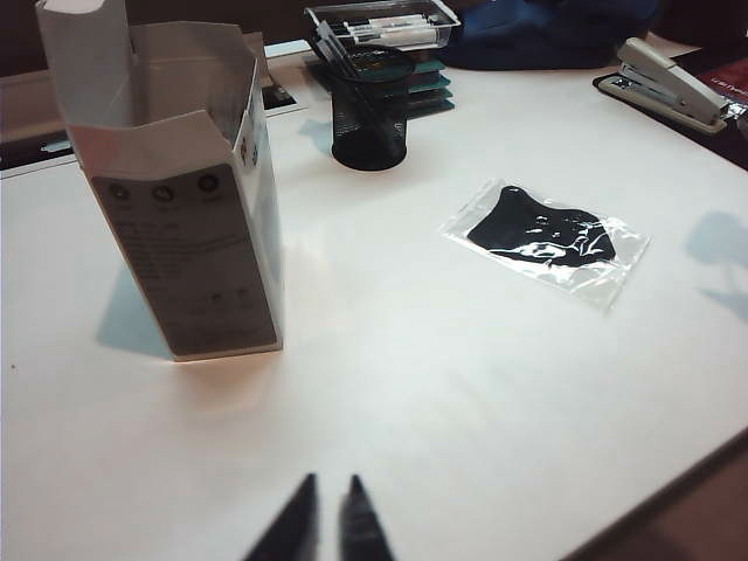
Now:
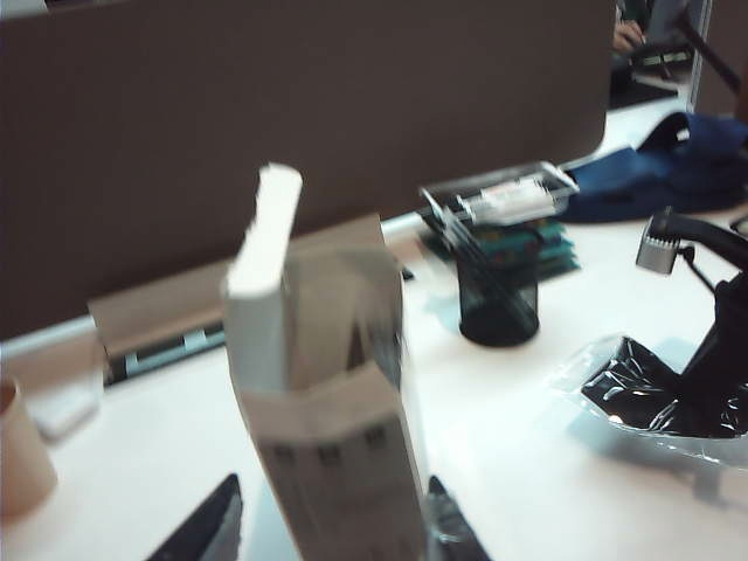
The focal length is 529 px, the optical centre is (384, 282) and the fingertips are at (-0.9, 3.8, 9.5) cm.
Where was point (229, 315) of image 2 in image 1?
[52, 35]
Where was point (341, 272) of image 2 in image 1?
[196, 53]
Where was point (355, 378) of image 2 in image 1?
[185, 120]
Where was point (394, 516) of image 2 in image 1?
[233, 264]
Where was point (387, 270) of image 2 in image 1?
[243, 53]
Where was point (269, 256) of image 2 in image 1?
out of view
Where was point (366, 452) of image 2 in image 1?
[200, 198]
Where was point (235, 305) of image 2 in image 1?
[56, 22]
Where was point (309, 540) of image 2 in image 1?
[150, 281]
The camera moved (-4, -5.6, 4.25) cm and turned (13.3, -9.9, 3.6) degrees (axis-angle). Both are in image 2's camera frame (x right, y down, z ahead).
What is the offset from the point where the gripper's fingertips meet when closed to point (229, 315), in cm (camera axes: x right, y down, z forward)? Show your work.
Same point in image 1: (52, 35)
Lens distortion: small
With the camera's turn undone = (52, 35) rotated by (-13.3, 9.9, -3.6) degrees = (176, 201)
Shift in y = 201 - 315 = -114 px
Pixels from centre = 201 - 282 = -81 px
Depth = (focal length * move down - pixels from centre * move ahead) / shift = (529 * (-5.6) - (-81) * 4.25) / (-114) = (-2962.4 - (-344.25)) / (-114) = -2618.15 / (-114) = 23.0 cm
Right of the camera = (x - centre x) * depth / focal length = (229 - 384) * 23.0 / 529 = -6.7 cm
Down from the camera = (y - centre y) * depth / focal length = (315 - 282) * 23.0 / 529 = 1.4 cm
Offset = (right, down, depth) - fingertips = (-6.7, 1.4, 23.0) - (-0.9, 3.8, 9.5) = (-5.8, -2.4, 13.5) cm
Between the fingers? no
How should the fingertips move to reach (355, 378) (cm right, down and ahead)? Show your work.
Same point in image 1: (185, 120)
Lens distortion: small
With the camera's turn undone = (185, 120) rotated by (-13.3, 9.9, -3.6) degrees = (285, 261)
Shift in y = 261 - 378 = -117 px
Pixels from centre = 261 - 282 = -21 px
Depth = (focal length * move down - pixels from centre * move ahead) / shift = (529 * (-5.6) - (-21) * 4.25) / (-117) = (-2962.4 - (-89.25)) / (-117) = -2873.15 / (-117) = 24.6 cm
Right of the camera = (x - centre x) * depth / focal length = (355 - 384) * 24.6 / 529 = -1.3 cm
Down from the camera = (y - centre y) * depth / focal length = (378 - 282) * 24.6 / 529 = 4.5 cm
Offset = (right, down, depth) - fingertips = (-1.3, 4.5, 24.6) - (-0.9, 3.8, 9.5) = (-0.4, 0.7, 15.1) cm
Between the fingers? no
